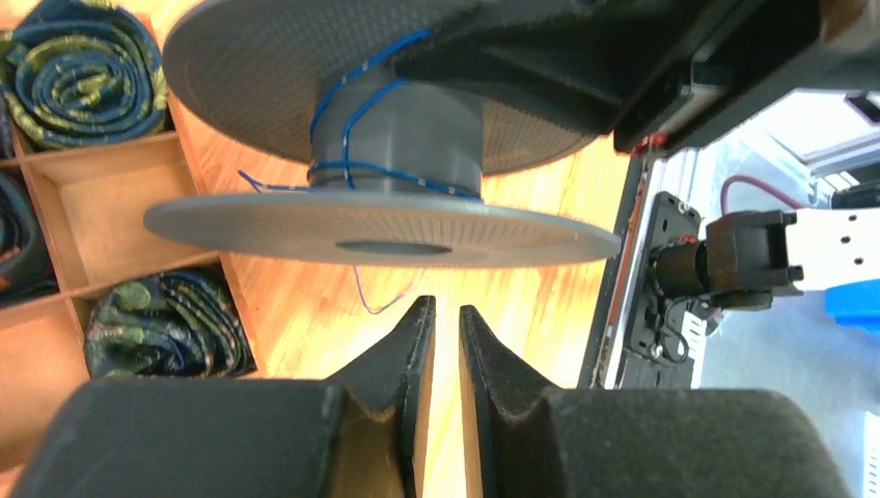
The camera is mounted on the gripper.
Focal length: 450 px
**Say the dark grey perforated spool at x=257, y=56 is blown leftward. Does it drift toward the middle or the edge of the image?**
the edge

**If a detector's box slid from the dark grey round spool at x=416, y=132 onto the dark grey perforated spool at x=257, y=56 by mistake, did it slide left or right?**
left

